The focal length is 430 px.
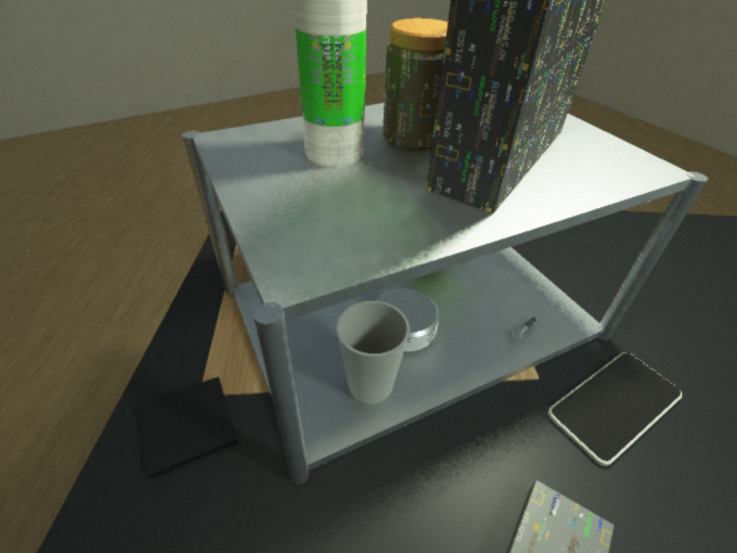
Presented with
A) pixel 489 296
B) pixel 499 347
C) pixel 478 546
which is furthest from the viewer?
pixel 489 296

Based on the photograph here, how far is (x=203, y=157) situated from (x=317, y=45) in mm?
161

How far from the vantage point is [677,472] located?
0.454 m

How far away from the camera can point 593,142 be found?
0.476 metres

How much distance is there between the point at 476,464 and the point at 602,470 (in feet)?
0.429

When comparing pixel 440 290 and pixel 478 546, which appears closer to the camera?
pixel 478 546

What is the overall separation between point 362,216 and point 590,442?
352mm

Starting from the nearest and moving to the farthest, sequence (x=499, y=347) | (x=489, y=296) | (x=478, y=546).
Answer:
(x=478, y=546) → (x=499, y=347) → (x=489, y=296)

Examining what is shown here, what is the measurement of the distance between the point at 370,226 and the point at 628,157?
0.301 m

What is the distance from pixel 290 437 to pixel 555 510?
0.830ft

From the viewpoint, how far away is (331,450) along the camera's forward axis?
0.446m

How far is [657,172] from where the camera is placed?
428mm

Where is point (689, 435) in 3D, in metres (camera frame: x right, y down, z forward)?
(0.359, 0.178, 0.484)

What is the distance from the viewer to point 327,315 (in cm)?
58.4

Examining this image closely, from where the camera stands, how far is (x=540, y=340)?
56.1 centimetres

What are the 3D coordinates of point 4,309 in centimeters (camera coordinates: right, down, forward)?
(-149.9, 13.4, 177.9)

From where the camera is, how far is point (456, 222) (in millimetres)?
357

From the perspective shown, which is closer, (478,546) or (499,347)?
(478,546)

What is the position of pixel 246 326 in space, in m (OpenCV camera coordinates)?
(-0.160, 0.066, 0.566)

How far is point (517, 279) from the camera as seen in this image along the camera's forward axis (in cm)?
64.7

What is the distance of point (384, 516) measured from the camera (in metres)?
0.416

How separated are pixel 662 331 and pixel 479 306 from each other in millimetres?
254
